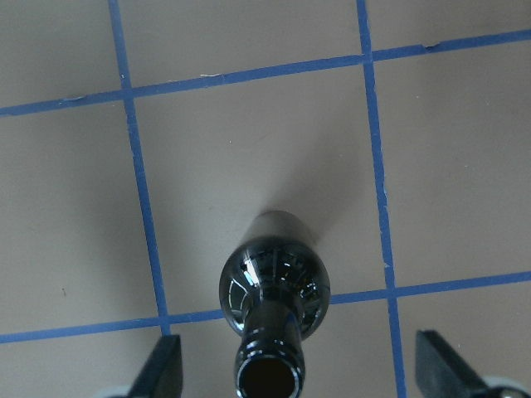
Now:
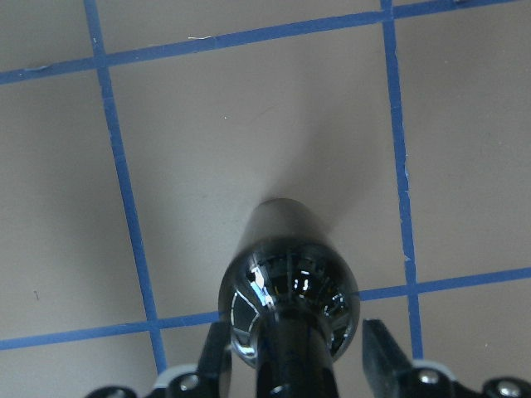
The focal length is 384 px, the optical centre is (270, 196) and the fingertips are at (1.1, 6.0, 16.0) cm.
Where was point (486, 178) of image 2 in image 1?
[454, 196]
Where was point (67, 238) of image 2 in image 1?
[92, 242]
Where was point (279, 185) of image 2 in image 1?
[275, 199]
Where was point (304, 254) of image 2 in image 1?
[288, 251]
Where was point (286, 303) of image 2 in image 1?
[270, 283]
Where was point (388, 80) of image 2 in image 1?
[368, 111]
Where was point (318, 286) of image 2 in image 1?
[296, 276]
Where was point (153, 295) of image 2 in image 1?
[165, 294]
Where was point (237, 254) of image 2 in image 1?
[234, 250]
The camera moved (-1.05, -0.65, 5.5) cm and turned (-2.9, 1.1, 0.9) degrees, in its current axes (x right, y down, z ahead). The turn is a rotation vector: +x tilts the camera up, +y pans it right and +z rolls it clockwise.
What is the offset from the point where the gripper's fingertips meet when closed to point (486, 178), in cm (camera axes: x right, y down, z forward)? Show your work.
In image 1: (454, 196)
Lens distortion: small
Corrected for the turn = (454, 196) rotated by (2.9, -1.1, -0.9) degrees = (445, 174)
Disparity in x = 445 - 486 = -41 px
Pixels from centre = 445 - 270 = 175 px
Depth = (focal length * move right - pixels from centre * move ahead) / disparity = (384 * (-1.05) - 175 * 5.5) / (-41) = (-403.2 - 962.5) / (-41) = -1365.7 / (-41) = 33.3 cm
Right of the camera = (x - centre x) * depth / focal length = (486 - 270) * 33.3 / 384 = 18.7 cm
Down from the camera = (y - centre y) * depth / focal length = (178 - 196) * 33.3 / 384 = -1.6 cm
From the fingertips = (right, down, depth) - fingertips = (18.7, -1.6, 33.3) - (1.1, 6.0, 16.0) = (17.6, -7.6, 17.3) cm
If I closed now, would that point be between the fingertips? no
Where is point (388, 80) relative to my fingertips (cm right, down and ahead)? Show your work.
In image 1: (368, 111)
Lens distortion: small
Corrected for the turn = (368, 111) rotated by (2.9, -1.1, -0.9) degrees = (360, 89)
Disparity in x = 360 - 388 = -28 px
Pixels from centre = 360 - 270 = 90 px
Depth = (focal length * move right - pixels from centre * move ahead) / disparity = (384 * (-1.05) - 90 * 5.5) / (-28) = (-403.2 - 495) / (-28) = -898.2 / (-28) = 32.1 cm
Right of the camera = (x - centre x) * depth / focal length = (388 - 270) * 32.1 / 384 = 9.9 cm
Down from the camera = (y - centre y) * depth / focal length = (80 - 196) * 32.1 / 384 = -9.7 cm
From the fingertips = (right, down, depth) - fingertips = (9.9, -9.7, 32.1) - (1.1, 6.0, 16.0) = (8.8, -15.7, 16.1) cm
If I closed now, would that point be between the fingertips? no
